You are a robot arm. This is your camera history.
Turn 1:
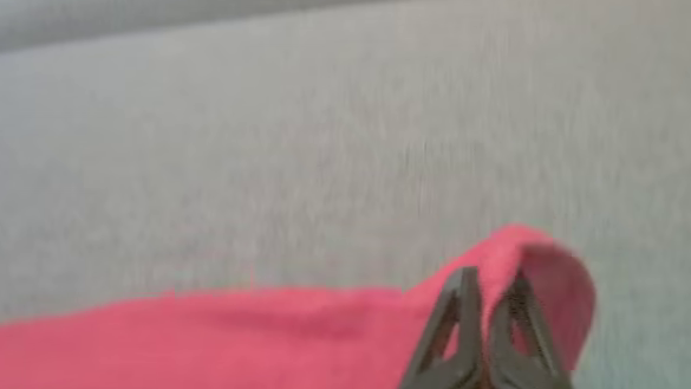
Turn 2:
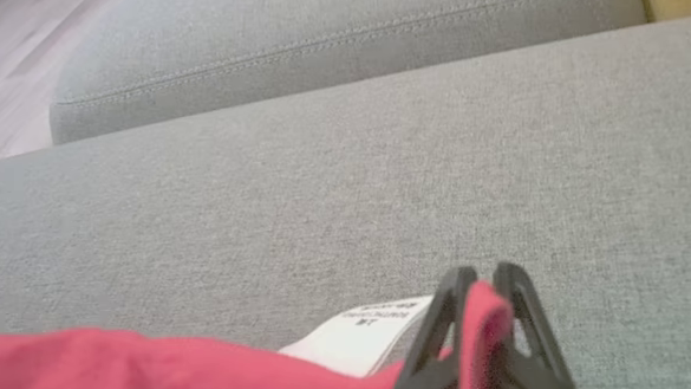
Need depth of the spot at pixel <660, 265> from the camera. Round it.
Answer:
0.16 metres
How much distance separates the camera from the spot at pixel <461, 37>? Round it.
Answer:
0.45 metres
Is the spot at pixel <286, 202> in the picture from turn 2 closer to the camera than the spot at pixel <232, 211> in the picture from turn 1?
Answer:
No
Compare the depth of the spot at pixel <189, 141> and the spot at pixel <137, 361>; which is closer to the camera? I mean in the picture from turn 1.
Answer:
The spot at pixel <137, 361>
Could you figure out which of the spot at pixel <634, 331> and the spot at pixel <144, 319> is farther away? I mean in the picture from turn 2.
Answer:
The spot at pixel <144, 319>
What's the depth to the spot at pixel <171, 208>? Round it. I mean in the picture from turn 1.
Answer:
0.23 metres
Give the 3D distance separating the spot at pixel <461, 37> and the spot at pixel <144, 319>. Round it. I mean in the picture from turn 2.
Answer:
0.32 metres
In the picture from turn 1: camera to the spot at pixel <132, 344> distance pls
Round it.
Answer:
0.18 metres
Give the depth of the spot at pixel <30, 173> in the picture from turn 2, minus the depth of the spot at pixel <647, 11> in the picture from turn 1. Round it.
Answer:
0.15 metres
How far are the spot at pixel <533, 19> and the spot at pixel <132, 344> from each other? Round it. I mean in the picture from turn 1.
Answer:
0.22 metres
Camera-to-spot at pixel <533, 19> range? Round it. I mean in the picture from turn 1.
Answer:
0.27 metres
